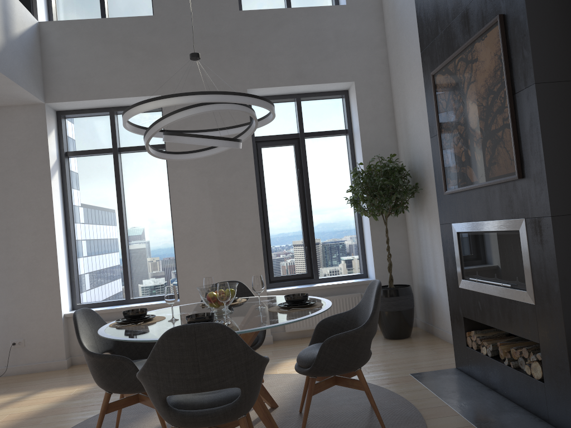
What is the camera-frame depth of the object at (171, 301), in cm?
316.1
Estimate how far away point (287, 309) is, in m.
3.211
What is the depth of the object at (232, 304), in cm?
379.6
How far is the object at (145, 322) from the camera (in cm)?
326.1
